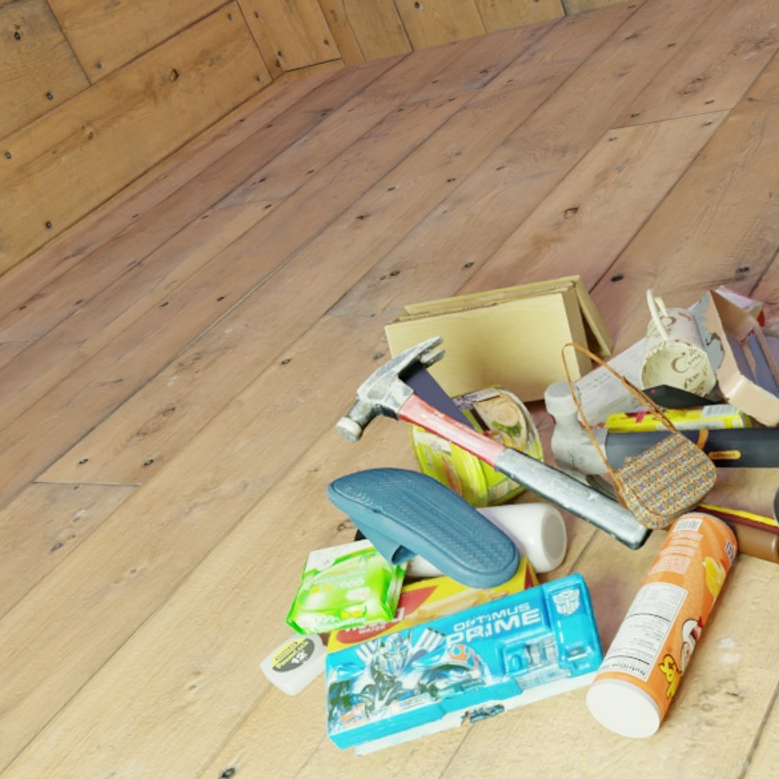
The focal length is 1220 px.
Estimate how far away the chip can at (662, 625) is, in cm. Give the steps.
Edge pixels: (718, 518), (612, 731)
Physical size across the view ≈ 20.2 cm
Size in pixels = sqrt((718 - 612)^2 + (731 - 518)^2) = 238 px
Distance = focal length * physical size / size in pixels = 1220 * 20.2 / 238 = 103.5 cm
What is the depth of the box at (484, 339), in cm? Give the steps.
Edge pixels: (390, 356), (600, 319)
Physical size across the view ≈ 26.5 cm
Size in pixels = sqrt((600 - 390)^2 + (356 - 319)^2) = 213 px
Distance = focal length * physical size / size in pixels = 1220 * 26.5 / 213 = 151.8 cm
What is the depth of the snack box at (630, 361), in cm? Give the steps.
Edge pixels: (555, 433), (757, 301)
Physical size across the view ≈ 28.1 cm
Size in pixels = sqrt((757 - 555)^2 + (433 - 301)^2) = 241 px
Distance = focal length * physical size / size in pixels = 1220 * 28.1 / 241 = 142.2 cm
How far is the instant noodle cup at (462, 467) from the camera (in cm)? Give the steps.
Edge pixels: (411, 447), (543, 448)
Physical size across the view ≈ 14.1 cm
Size in pixels = sqrt((543 - 411)^2 + (448 - 447)^2) = 132 px
Distance = focal length * physical size / size in pixels = 1220 * 14.1 / 132 = 130.3 cm
